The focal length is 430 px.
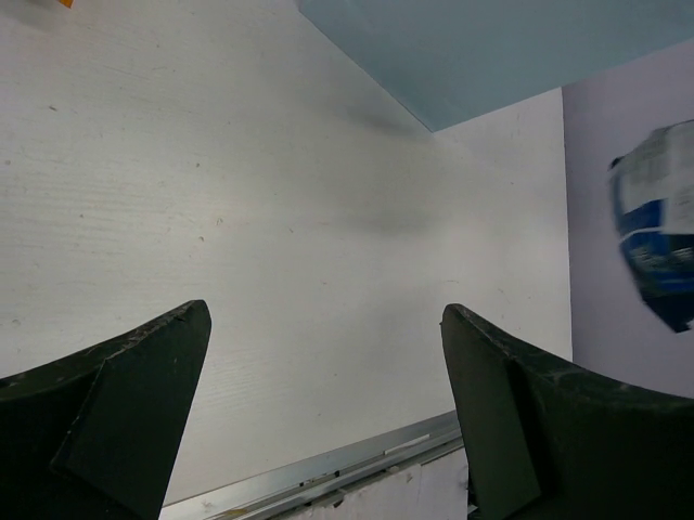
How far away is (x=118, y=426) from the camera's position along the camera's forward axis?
0.091 metres

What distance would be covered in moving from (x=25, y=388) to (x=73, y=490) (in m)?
0.021

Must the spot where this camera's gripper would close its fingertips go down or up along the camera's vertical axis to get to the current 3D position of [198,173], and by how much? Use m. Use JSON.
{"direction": "up", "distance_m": 0.085}

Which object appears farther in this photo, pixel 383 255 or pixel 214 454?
pixel 383 255

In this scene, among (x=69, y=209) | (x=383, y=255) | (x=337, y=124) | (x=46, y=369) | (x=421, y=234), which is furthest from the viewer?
(x=421, y=234)

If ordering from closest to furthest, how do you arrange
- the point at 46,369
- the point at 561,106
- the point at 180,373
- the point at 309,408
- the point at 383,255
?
1. the point at 46,369
2. the point at 180,373
3. the point at 309,408
4. the point at 383,255
5. the point at 561,106

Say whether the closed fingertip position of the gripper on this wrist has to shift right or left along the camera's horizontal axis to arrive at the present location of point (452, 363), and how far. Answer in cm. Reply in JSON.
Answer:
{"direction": "right", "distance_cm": 4.2}

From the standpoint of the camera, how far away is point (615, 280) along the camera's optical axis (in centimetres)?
73.8

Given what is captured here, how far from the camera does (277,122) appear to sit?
1.200 ft

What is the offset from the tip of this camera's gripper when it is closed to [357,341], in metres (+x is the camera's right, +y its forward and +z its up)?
(0.023, 0.267, -0.059)

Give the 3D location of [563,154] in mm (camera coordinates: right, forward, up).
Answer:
(396, 744, 194)

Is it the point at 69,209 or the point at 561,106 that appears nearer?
the point at 69,209

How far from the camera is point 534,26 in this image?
1.058 ft

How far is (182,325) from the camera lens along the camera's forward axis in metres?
0.126

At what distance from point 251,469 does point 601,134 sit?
787 millimetres

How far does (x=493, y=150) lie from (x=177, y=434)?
22.82 inches

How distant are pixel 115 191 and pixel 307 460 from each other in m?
0.270

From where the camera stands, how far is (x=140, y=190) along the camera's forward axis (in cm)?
29.2

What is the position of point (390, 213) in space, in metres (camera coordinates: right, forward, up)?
(0.055, 0.454, 0.053)

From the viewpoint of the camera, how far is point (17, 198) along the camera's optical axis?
0.248m

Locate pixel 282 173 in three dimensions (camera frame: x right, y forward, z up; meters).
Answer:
(-0.049, 0.368, 0.078)

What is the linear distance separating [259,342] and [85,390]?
0.272 metres

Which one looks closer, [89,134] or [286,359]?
[89,134]

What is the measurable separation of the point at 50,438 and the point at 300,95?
0.362 m

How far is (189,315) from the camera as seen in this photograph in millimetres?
132

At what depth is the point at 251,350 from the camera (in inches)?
13.48

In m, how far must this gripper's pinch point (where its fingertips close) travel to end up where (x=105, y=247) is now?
0.197
